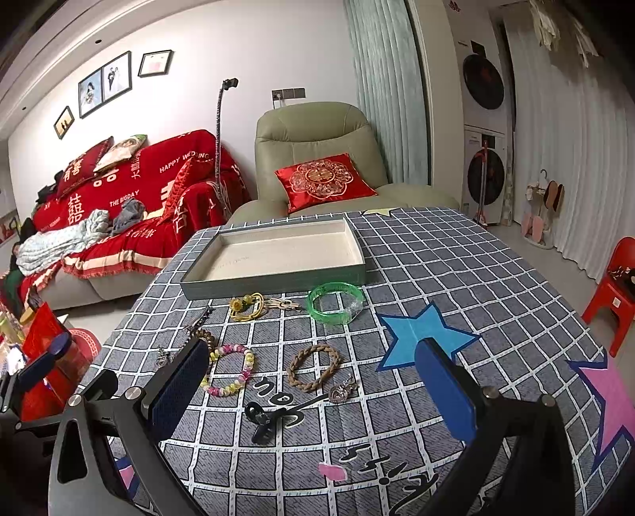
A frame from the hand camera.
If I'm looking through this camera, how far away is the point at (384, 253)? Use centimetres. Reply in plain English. The range from the camera to the point at (384, 253) is 43.1 cm.
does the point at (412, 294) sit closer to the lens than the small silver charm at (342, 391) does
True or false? False
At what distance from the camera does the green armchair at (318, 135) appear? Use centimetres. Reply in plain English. The green armchair at (318, 135) lies at roughly 131.0 cm from the camera.
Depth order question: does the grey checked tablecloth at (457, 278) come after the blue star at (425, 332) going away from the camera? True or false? True
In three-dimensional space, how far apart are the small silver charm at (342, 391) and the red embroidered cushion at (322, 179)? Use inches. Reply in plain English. The real-world distance between the small silver charm at (342, 391) and the red embroidered cushion at (322, 179) is approximately 41.2 in.
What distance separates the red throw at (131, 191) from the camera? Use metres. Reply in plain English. Seen from the camera, the red throw at (131, 191) lies at a depth of 1.383 m.
